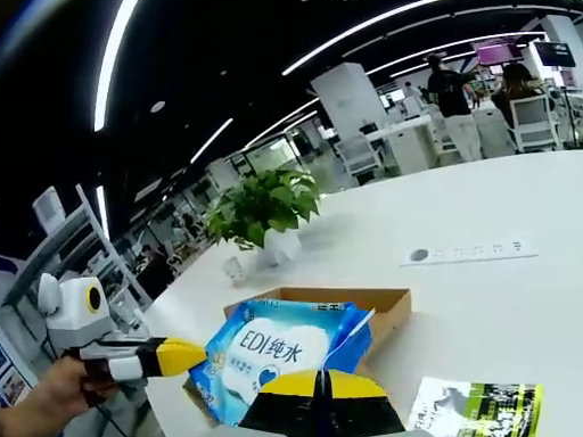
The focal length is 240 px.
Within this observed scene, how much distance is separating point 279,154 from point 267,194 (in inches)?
222.54

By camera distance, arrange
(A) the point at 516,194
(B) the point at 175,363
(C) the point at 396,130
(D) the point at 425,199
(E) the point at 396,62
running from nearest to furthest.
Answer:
(B) the point at 175,363
(A) the point at 516,194
(D) the point at 425,199
(C) the point at 396,130
(E) the point at 396,62

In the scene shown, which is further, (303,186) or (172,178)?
(172,178)

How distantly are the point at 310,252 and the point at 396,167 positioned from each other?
9.524 feet

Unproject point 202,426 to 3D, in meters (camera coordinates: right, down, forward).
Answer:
(-0.190, 0.378, 0.307)

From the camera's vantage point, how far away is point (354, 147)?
3165 mm

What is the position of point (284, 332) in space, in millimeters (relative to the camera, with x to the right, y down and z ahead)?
(-7, 82, 161)

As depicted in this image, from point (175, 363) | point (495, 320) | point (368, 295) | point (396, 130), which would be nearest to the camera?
point (175, 363)

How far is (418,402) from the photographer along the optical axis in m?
0.191

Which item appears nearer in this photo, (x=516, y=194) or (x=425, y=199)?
(x=516, y=194)

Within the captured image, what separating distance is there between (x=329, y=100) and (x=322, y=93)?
0.803 feet

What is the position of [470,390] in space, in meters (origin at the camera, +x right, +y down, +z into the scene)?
(0.200, 0.188, 0.161)

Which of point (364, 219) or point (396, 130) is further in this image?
point (396, 130)

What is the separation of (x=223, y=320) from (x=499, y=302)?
0.679 m

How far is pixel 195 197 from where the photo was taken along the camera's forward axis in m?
6.070

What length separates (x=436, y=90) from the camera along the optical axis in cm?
196.3

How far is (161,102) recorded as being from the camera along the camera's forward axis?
257.7 centimetres

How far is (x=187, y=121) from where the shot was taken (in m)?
3.908

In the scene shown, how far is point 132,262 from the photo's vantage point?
502.6cm

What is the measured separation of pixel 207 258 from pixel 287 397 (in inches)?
61.53

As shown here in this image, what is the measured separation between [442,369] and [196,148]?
607.9cm

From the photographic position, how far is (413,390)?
0.688 ft

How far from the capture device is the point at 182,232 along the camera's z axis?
19.012 ft
